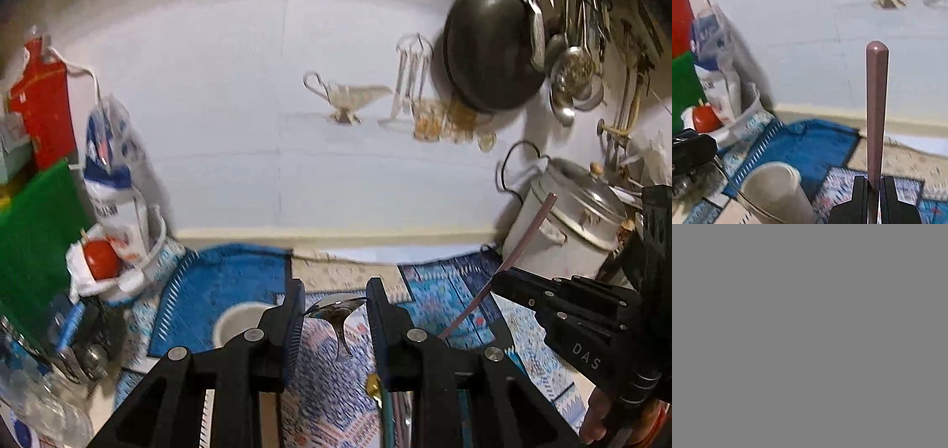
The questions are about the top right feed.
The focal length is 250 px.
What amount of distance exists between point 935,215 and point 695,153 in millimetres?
324

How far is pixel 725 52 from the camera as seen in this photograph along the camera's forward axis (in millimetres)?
460

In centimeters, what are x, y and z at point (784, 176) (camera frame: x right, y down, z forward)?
(-4.0, 9.3, 35.8)

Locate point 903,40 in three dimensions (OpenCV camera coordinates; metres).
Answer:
(0.145, -0.117, 0.361)

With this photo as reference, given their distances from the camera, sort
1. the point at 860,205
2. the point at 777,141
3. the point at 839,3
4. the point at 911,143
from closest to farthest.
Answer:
the point at 860,205 < the point at 839,3 < the point at 911,143 < the point at 777,141

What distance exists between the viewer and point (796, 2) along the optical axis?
425 millimetres

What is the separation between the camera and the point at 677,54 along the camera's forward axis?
23.29 inches

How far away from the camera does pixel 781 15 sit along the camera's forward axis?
1.508 ft

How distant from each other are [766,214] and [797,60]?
314mm

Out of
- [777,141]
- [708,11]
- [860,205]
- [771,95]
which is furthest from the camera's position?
[771,95]

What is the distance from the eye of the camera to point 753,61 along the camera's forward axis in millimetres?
578

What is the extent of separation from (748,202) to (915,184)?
0.853 feet

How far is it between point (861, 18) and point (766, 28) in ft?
0.698

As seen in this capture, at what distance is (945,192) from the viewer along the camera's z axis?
1.077ft

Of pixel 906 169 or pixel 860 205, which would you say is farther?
pixel 906 169

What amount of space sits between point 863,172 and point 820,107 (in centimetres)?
18.9

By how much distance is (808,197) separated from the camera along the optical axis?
0.415 meters

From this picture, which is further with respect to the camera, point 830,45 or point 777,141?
point 777,141

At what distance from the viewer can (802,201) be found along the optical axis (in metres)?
0.342

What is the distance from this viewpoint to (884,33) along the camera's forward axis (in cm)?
37.4

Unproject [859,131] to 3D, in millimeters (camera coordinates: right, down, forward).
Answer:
(97, 38, 480)

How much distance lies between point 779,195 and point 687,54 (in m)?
0.458

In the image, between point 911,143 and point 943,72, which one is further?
point 911,143
